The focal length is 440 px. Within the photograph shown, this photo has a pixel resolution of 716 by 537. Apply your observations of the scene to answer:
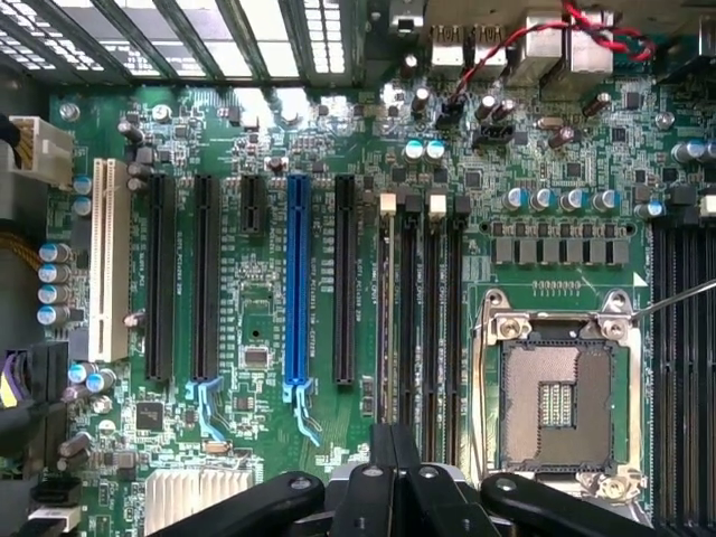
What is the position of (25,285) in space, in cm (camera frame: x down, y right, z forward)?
(0.5, -14.6, 19.1)

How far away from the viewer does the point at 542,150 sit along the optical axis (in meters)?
0.20

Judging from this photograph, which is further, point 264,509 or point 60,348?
point 60,348

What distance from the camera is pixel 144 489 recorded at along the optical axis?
0.643 ft

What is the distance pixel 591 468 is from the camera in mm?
195

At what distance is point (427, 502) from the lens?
0.09m

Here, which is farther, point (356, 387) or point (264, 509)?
point (356, 387)

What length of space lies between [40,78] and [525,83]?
0.710 ft

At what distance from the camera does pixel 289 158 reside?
0.20 meters

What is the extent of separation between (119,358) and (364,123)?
0.490ft

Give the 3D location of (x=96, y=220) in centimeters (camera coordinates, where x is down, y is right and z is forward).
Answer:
(-2.2, -10.9, 18.3)

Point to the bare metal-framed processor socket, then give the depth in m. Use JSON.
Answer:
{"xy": [557, 393], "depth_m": 0.196}

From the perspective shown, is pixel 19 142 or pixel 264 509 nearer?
pixel 264 509

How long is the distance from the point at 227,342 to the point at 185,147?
0.09m

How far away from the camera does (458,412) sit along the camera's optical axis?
0.20 meters

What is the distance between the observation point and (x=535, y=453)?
0.20 m

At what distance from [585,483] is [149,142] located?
248 millimetres

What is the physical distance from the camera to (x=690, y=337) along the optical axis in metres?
0.20
